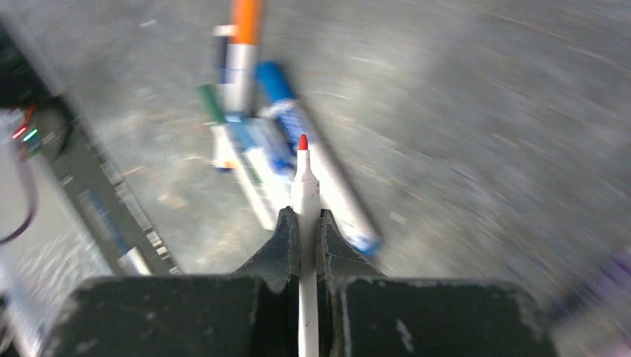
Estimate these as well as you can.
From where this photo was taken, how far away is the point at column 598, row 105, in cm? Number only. 14.6
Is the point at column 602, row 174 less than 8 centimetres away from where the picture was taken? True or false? false
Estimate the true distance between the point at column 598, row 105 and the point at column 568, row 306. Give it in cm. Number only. 10.3
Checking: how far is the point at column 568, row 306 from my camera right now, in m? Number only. 0.167
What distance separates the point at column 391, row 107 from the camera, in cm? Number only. 19.2
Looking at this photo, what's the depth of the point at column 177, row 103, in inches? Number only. 11.1
